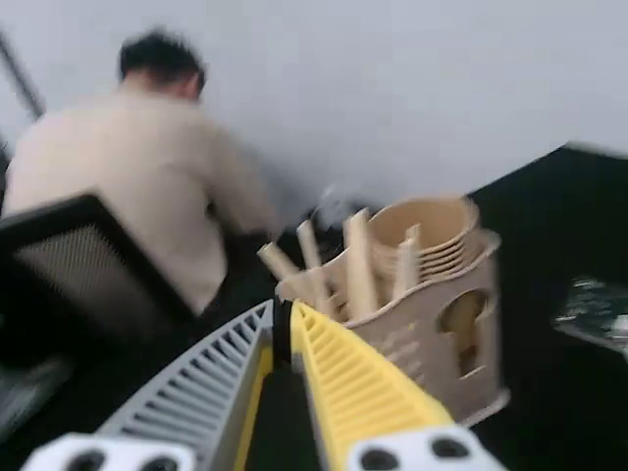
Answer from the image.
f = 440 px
Operator: In terms of depth, which comes first from the camera: the surface at (129,212) or the surface at (555,372)?
Robot: surface at (555,372)
Operator: Distance from camera to the surface at (590,206) minus distance to the surface at (565,377): what is it (cm)? Just the number.
Robot: 18.8
Operator: Is the surface at (514,250) less than 27 cm out from the lens? Yes or no?
Robot: no
Operator: From where this photo was taken, how far away is the surface at (243,357) (cm)? Just the number.
Robot: 10.5
Operator: Distance of the surface at (168,389) from the lens (cm)? Just the number.
Robot: 9.1
Operator: Measure how far the surface at (555,372) and the surface at (514,250) are from each other. Use cm. Just the number.
Robot: 18.3
Operator: Estimate the real-world distance between the surface at (565,377) and the surface at (168,389). Use cm. Just the number.
Robot: 40.6
